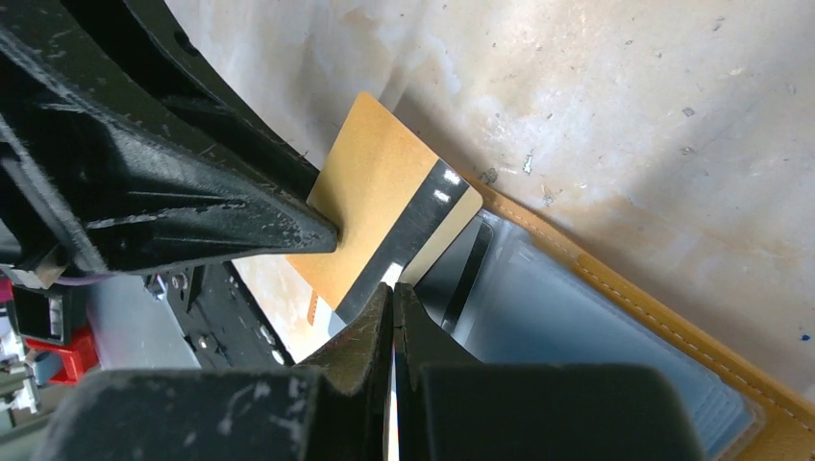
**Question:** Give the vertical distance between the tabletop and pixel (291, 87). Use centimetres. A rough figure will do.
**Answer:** 0 cm

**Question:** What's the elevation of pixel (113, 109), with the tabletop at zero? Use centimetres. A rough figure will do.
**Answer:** 8 cm

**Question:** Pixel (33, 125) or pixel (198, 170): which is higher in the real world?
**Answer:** Pixel (33, 125)

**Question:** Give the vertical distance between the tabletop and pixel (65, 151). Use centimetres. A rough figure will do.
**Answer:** 9 cm

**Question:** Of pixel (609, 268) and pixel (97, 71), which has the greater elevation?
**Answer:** Pixel (97, 71)

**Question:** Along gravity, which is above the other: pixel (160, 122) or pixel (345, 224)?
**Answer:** Pixel (160, 122)

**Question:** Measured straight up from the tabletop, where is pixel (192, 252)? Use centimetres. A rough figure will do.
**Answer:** 6 cm

